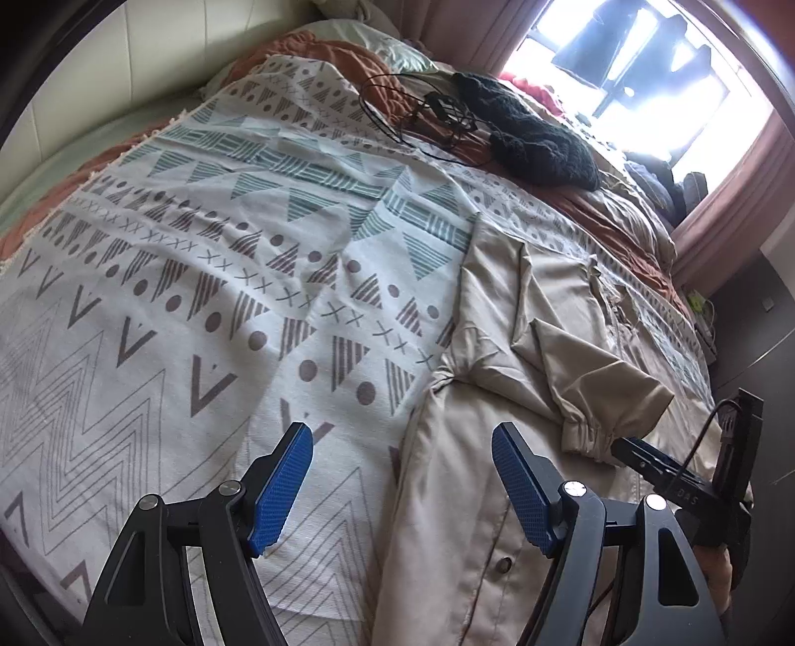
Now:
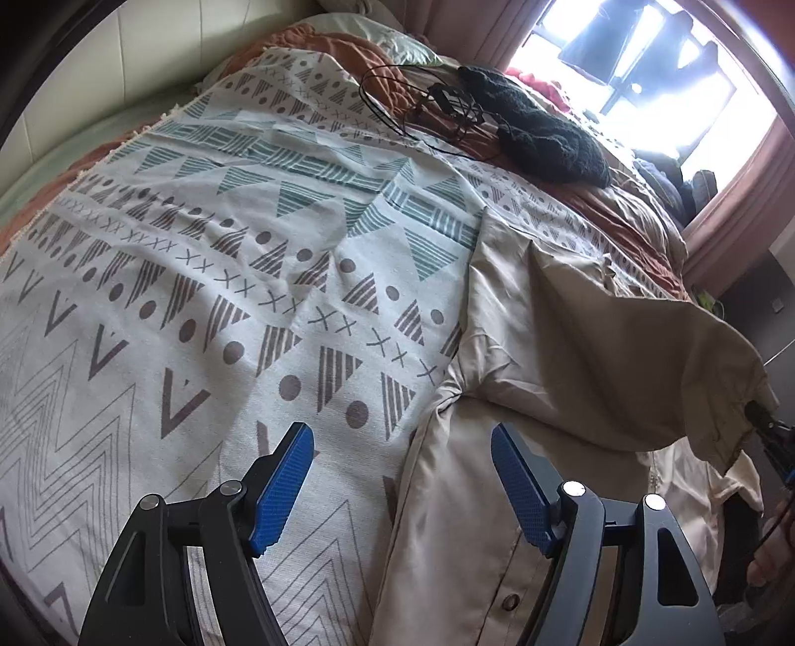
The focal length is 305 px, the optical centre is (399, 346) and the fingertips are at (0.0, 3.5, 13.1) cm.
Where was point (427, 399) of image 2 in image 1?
[425, 381]
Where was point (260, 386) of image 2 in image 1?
[283, 369]
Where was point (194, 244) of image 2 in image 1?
[213, 245]
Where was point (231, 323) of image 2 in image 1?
[254, 316]
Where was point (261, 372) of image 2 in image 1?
[283, 357]
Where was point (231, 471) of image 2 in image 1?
[259, 442]
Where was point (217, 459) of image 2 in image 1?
[246, 432]
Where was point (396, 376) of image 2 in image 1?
[398, 362]
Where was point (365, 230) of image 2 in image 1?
[368, 234]
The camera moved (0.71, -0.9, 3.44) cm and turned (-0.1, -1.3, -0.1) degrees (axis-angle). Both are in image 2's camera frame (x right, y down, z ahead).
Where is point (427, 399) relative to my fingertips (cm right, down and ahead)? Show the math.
Same point in image 1: (425, 381)
Lens distortion: small
Corrected for the turn = (425, 381) rotated by (0.1, 1.3, 0.1) degrees = (432, 381)
Disparity in y = 381 - 399 = -18 px
Pixels from centre = 381 - 346 = 35 px
Depth = (focal length * move down - pixels from centre * move ahead) / disparity = (305 * (-0.9) - 35 * 3.44) / (-18) = (-274.5 - 120.4) / (-18) = -394.9 / (-18) = 21.9 cm
Right of the camera = (x - centre x) * depth / focal length = (427 - 399) * 21.9 / 305 = 2.0 cm
Down from the camera = (y - centre y) * depth / focal length = (399 - 346) * 21.9 / 305 = 3.8 cm
Offset = (right, down, depth) - fingertips = (2.0, 3.8, 21.9) - (0.0, 3.5, 13.1) = (2.0, 0.3, 8.8) cm
Is that point where the fingertips would close? no
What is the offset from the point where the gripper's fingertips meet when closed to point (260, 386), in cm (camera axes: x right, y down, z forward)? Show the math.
Same point in image 1: (283, 369)
Lens distortion: too large to triangulate
Depth by eye: about 17.2 cm
Right of the camera: about -8.5 cm
Down from the camera: about 2.5 cm
Offset = (right, down, depth) - fingertips = (-8.5, 2.5, 17.2) - (0.0, 3.5, 13.1) = (-8.5, -1.0, 4.1) cm
Is that point where the fingertips would close? no
